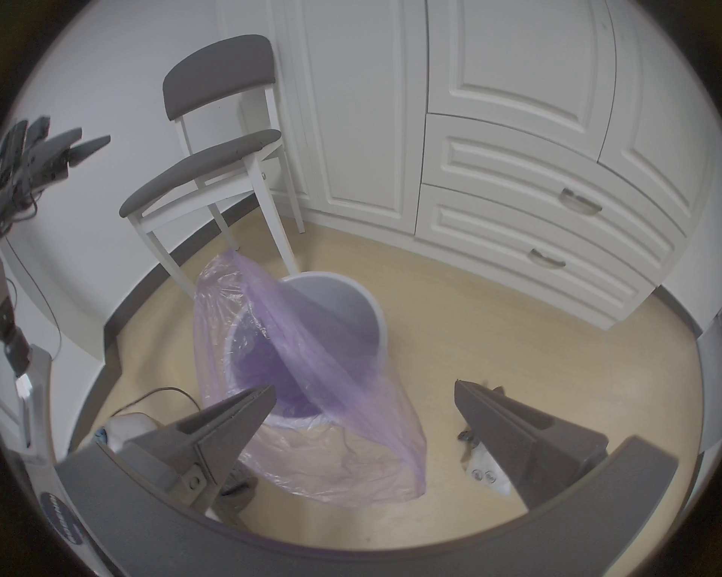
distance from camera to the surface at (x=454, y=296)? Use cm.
Roughly 55.4 cm from the viewpoint.

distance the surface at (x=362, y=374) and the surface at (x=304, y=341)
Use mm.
About 71 mm apart.

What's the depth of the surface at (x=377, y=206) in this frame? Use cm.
About 61.9 cm.

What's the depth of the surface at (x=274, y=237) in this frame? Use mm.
Approximately 424 mm.

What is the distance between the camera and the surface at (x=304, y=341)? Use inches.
Approximately 7.8 in.

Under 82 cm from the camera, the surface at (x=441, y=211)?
yes

